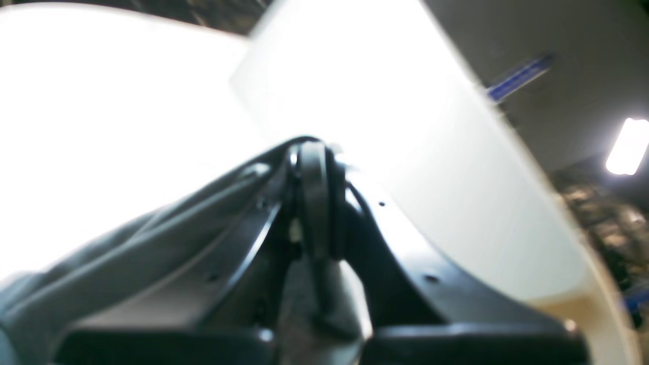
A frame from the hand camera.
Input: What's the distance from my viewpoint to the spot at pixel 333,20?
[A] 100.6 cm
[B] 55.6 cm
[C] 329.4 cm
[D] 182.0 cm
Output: [B]
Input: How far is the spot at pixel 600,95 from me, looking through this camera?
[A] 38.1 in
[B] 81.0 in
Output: [B]
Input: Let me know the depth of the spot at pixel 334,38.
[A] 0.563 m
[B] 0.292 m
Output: [A]
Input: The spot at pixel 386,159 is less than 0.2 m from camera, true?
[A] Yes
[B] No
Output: [B]
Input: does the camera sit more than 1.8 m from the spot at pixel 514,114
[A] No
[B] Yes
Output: [B]
